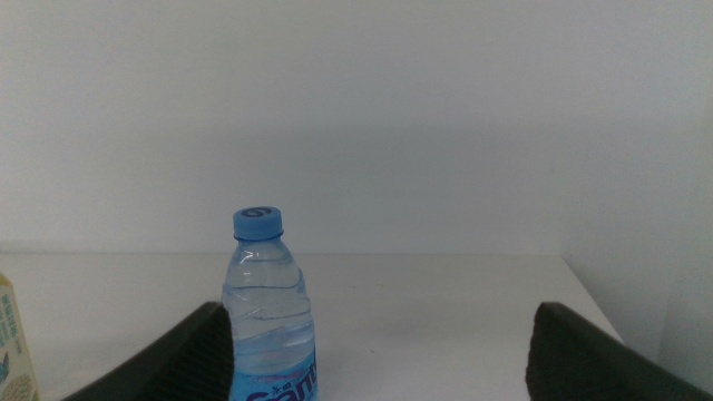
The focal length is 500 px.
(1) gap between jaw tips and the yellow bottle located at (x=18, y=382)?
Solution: roughly 343 mm
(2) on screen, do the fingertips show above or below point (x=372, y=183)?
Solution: below
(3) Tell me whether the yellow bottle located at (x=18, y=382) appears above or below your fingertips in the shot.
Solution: below
